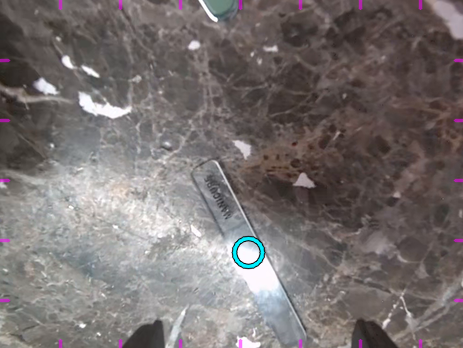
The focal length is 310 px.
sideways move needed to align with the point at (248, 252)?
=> left by 0.003 metres
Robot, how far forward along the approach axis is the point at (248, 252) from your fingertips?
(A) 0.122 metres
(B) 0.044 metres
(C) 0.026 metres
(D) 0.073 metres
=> (B) 0.044 metres
